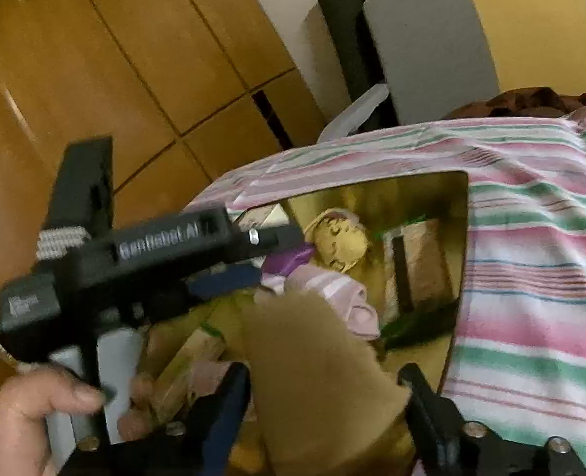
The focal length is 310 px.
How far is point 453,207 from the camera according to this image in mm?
244

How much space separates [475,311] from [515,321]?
31 mm

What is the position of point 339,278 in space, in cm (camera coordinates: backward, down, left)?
(-22.0, 2.9, -3.4)

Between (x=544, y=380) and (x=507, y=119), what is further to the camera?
(x=507, y=119)

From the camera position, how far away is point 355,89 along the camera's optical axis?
1106 mm

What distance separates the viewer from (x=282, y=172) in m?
0.596

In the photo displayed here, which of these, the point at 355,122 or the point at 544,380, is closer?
the point at 544,380

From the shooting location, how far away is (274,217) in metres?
0.349

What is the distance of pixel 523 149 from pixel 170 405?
470 millimetres

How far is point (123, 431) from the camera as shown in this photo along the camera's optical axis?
10.8 centimetres

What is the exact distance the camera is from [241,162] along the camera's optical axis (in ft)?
3.715

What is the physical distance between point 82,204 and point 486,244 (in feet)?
0.903

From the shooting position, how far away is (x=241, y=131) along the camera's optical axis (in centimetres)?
113.1

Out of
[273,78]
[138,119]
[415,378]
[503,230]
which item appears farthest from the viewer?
[273,78]

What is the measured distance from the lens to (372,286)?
25.1 centimetres

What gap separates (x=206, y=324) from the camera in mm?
309

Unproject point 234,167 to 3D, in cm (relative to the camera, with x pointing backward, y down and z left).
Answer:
(-110.8, -26.3, 21.8)

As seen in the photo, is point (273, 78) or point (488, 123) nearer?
point (488, 123)

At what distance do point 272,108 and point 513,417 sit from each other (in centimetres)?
133.0

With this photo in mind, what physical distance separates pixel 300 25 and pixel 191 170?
887mm

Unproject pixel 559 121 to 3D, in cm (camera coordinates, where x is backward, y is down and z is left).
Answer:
(-30.0, -19.5, -37.7)

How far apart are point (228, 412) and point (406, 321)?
0.474ft

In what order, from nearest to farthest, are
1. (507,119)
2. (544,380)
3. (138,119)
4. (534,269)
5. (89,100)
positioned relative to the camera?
(544,380) → (534,269) → (507,119) → (89,100) → (138,119)
